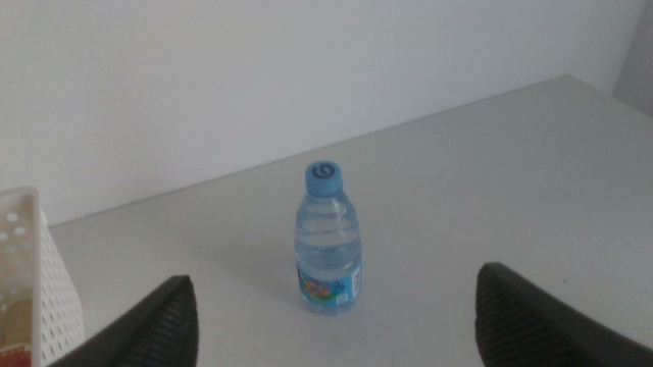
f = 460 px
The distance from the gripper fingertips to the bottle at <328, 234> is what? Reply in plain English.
It's 299 millimeters.
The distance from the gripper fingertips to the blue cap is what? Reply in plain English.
It's 283 millimeters.
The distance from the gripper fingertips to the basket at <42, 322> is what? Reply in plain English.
It's 294 millimeters.
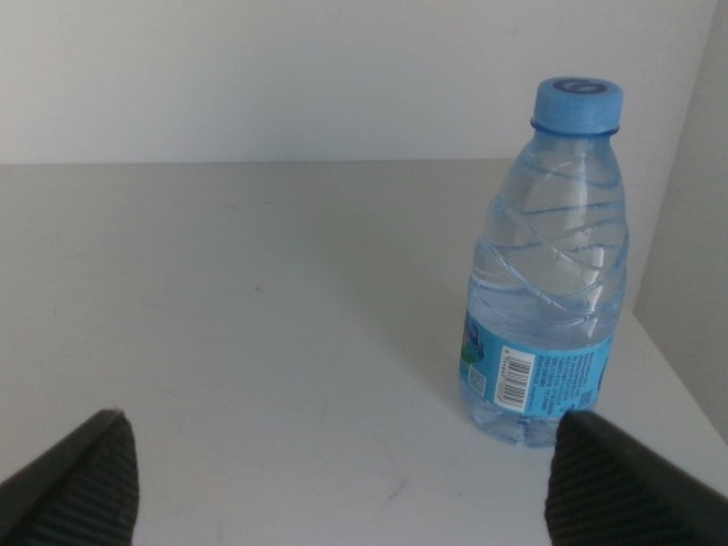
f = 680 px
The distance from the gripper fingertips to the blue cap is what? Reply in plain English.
It's 183 millimeters.
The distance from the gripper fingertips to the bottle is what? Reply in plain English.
It's 181 millimeters.
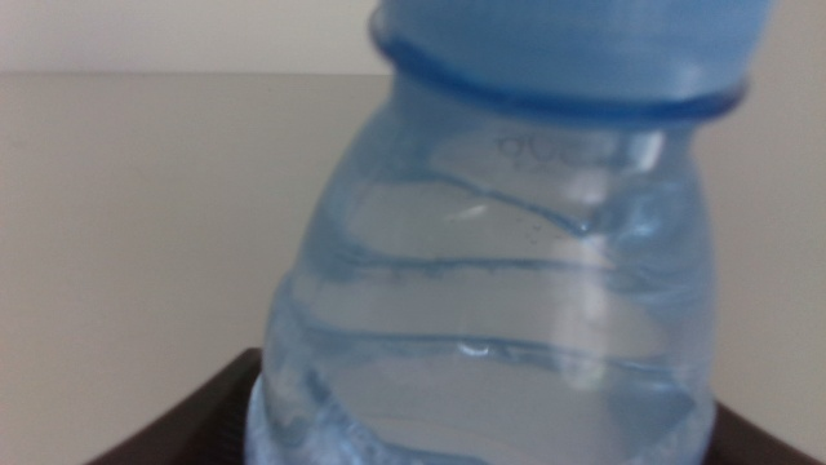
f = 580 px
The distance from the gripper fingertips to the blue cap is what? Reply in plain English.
It's 299 millimeters.
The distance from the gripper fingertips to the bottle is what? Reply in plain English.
It's 109 millimeters.
